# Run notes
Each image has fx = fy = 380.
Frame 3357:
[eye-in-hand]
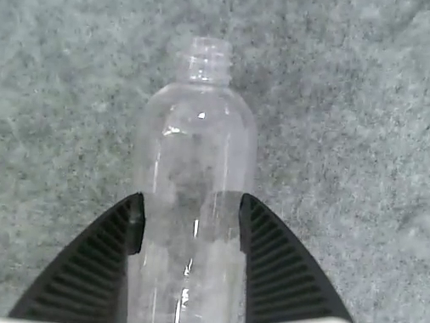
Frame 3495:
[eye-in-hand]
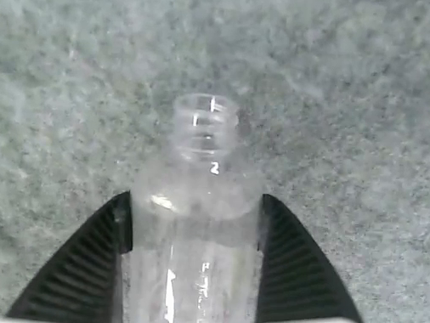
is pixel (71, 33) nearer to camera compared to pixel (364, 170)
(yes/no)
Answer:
yes
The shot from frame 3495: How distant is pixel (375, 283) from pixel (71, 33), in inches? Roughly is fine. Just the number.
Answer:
6
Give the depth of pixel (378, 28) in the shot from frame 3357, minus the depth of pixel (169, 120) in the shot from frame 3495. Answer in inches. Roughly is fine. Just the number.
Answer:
1
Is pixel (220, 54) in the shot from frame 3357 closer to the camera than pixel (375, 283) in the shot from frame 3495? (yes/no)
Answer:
yes
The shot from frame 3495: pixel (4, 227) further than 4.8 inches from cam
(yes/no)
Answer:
yes
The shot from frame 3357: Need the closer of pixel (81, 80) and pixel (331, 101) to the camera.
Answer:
pixel (81, 80)
